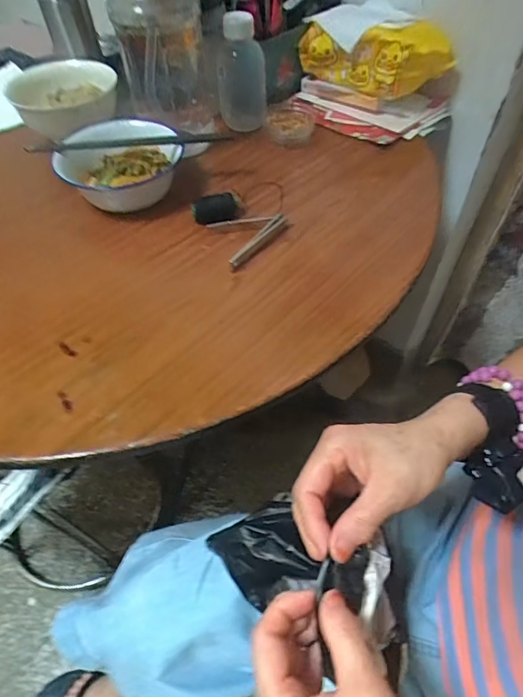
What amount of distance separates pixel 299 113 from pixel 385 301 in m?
0.380

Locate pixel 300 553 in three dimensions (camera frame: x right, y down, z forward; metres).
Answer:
(0.029, 0.152, 0.322)

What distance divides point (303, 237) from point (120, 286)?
21.2 cm

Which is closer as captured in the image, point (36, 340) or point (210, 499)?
point (36, 340)

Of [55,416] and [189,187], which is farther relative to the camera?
[189,187]

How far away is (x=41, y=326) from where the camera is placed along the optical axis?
0.431 meters

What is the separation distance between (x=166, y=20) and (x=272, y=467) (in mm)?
947

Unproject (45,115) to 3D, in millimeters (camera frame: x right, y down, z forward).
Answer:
(-283, -307, 569)

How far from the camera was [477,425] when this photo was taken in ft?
1.087

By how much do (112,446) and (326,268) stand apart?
27.7 centimetres

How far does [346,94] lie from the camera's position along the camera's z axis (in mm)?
668

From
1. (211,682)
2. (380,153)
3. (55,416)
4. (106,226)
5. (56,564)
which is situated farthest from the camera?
(56,564)

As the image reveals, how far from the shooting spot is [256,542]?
1.062 feet

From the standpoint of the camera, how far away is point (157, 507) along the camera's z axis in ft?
3.485

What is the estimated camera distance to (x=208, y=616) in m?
0.402

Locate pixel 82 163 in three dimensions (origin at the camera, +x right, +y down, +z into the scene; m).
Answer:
(-0.224, -0.231, 0.541)

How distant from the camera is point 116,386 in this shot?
38.4 cm

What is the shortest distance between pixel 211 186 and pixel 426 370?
2.845 ft

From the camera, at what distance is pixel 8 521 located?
617mm

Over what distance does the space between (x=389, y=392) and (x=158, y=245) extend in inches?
36.32

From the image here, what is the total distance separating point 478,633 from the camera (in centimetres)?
35.9

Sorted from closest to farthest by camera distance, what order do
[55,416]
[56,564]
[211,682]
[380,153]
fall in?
[55,416] < [211,682] < [380,153] < [56,564]
